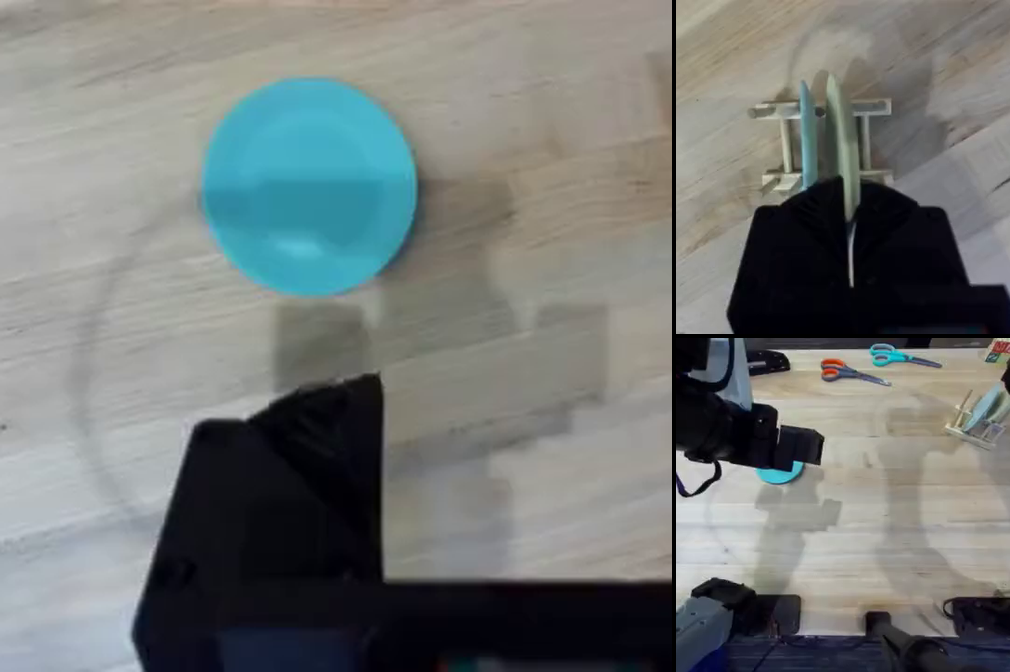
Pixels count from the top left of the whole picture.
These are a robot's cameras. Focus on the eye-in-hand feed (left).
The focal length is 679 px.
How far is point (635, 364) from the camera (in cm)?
40.2
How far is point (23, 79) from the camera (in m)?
0.36
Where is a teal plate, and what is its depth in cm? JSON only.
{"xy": [309, 183], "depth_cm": 37.1}
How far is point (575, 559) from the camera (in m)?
0.41
